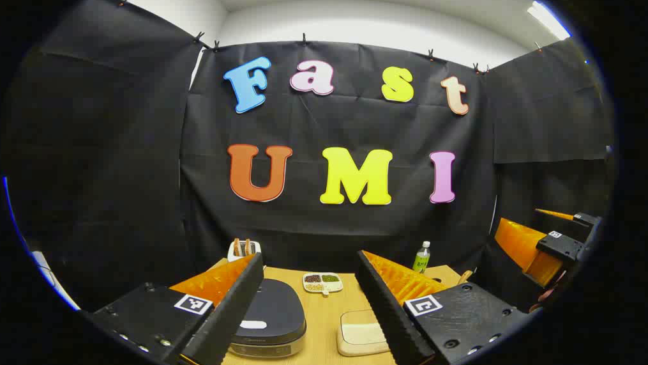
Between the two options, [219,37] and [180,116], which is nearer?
[180,116]

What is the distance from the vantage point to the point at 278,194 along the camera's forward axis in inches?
36.17

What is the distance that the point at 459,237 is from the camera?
838mm

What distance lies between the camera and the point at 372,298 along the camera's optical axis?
0.328 ft

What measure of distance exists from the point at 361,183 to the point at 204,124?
2.765 feet

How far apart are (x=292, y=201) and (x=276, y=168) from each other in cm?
18.5

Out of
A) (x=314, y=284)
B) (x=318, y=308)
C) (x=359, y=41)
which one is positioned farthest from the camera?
(x=359, y=41)

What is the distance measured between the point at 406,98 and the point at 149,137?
4.138 feet

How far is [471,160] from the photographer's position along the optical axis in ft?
2.791

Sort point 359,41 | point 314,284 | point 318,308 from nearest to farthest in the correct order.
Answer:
1. point 318,308
2. point 314,284
3. point 359,41

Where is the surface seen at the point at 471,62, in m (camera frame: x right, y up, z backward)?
(1.000, 0.869, -0.849)

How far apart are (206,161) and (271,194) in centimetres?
37.5

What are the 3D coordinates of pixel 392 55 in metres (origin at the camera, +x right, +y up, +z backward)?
(0.393, 0.794, -0.883)

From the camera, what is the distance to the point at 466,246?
0.815 metres

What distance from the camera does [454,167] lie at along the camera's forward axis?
88.3 centimetres

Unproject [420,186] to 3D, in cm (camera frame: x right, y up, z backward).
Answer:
(47.2, -2.8, -92.1)

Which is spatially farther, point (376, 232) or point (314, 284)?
point (376, 232)

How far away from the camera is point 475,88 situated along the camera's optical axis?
0.806 metres

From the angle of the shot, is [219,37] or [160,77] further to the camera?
[219,37]

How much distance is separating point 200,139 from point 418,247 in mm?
1258

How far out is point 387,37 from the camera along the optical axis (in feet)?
2.969

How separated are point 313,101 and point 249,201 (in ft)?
2.014

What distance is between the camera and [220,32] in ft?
2.987
